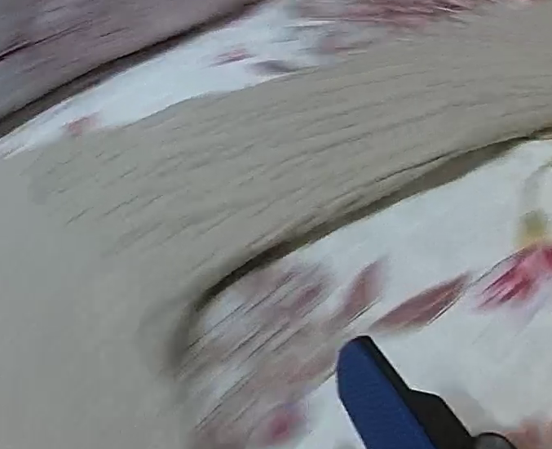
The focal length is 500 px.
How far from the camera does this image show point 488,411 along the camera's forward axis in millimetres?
157

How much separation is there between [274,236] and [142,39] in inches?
8.09

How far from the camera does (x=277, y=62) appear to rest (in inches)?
12.69

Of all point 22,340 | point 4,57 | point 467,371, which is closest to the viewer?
point 467,371

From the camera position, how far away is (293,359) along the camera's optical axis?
19.1cm

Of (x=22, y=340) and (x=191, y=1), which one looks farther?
(x=191, y=1)

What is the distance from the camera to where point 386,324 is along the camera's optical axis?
0.19 meters

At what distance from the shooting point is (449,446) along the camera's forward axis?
0.259ft

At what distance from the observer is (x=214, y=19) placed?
1.176 ft

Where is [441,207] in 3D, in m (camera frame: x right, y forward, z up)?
(0.076, 0.220, 0.007)

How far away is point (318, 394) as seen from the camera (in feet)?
0.58

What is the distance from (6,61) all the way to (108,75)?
0.08 meters

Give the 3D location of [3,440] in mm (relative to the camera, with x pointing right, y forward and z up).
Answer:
(-117, 188, -101)

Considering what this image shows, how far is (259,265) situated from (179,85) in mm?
171

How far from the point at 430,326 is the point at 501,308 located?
3.0cm

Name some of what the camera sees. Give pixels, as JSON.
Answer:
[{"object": "sleeve", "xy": [385, 98]}]

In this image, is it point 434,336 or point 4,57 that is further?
point 4,57

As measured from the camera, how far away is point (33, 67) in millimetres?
320
